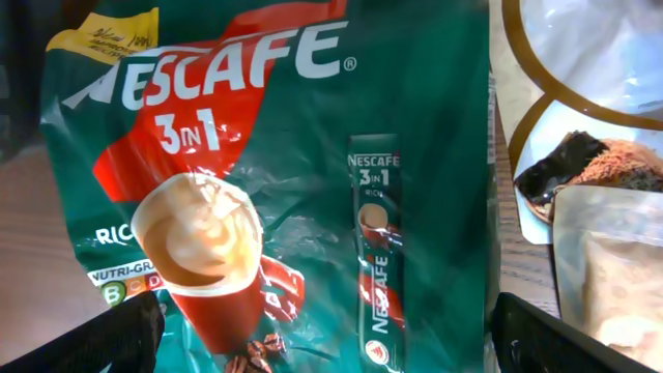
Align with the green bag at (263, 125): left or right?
Left.
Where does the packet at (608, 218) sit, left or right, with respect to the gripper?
Right.
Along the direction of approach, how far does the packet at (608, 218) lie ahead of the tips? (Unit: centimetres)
About 3.4 cm.
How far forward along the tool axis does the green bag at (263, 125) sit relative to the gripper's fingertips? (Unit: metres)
About 0.034 m.
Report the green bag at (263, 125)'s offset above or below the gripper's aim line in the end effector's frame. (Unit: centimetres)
4.4 cm up.
